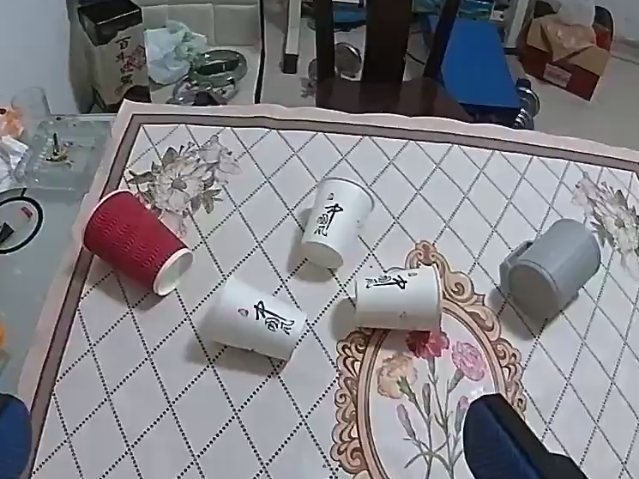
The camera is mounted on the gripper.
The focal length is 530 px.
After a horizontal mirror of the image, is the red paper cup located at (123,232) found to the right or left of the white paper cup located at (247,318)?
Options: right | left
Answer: right
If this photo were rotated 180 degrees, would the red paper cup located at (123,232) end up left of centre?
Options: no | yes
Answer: no
